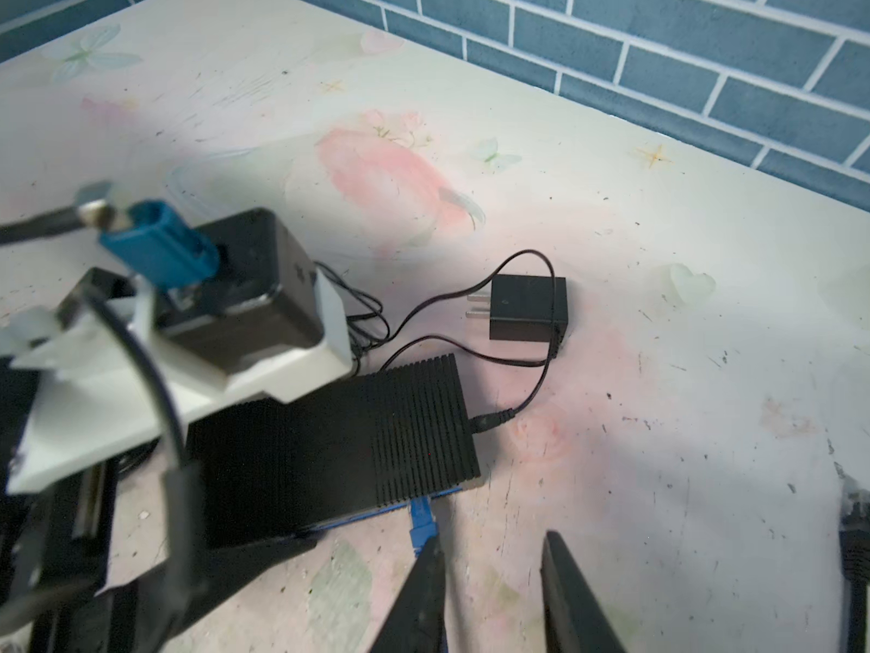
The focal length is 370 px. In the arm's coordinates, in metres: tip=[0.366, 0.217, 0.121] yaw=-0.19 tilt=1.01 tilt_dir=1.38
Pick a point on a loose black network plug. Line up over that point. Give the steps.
Loose black network plug: pixel (859, 525)
Where the gripper would land: (482, 566)
Error right in the image ~ 0.193 m
Error up in the image ~ 0.016 m
Image right, in the arm's axes = (cos(yaw), sin(yaw)) = (cos(-0.19), sin(-0.19)) = (0.982, -0.189)
Image up, in the arm's axes = (-sin(yaw), cos(yaw)) = (0.189, 0.982)
Move = error right * image right + error up * image up = 0.193 * (0.982, -0.189) + 0.016 * (0.189, 0.982) = (0.193, -0.021) m
Goal = tip + move = (0.366, 0.217) + (0.193, -0.021) = (0.559, 0.196) m
Distance to move = sqrt(0.193**2 + (-0.021)**2) = 0.194 m
Lined up to begin with (within 0.02 m)? 0.194 >= 0.02, so no
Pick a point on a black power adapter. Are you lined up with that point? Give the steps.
Black power adapter: pixel (527, 308)
Where the gripper would land: (482, 566)
Error right in the image ~ 0.027 m
Error up in the image ~ 0.128 m
Image right, in the arm's axes = (cos(yaw), sin(yaw)) = (cos(-0.19), sin(-0.19)) = (0.982, -0.189)
Image up, in the arm's axes = (-sin(yaw), cos(yaw)) = (0.189, 0.982)
Move = error right * image right + error up * image up = 0.027 * (0.982, -0.189) + 0.128 * (0.189, 0.982) = (0.051, 0.121) m
Goal = tip + move = (0.366, 0.217) + (0.051, 0.121) = (0.417, 0.338) m
Distance to move = sqrt(0.051**2 + 0.121**2) = 0.131 m
Lined up (within 0.02 m)? 0.131 >= 0.02, so no
